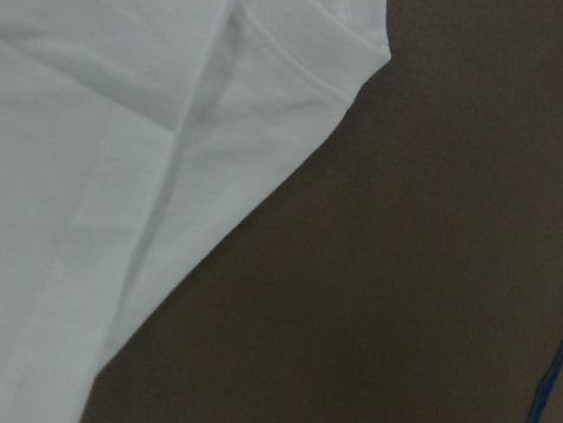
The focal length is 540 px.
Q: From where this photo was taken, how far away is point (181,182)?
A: That's 18.7 centimeters.
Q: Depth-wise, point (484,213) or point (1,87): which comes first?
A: That would be point (1,87).
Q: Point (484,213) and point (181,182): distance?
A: Looks like 13.2 centimeters.
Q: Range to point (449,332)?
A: Its depth is about 23.6 centimeters.
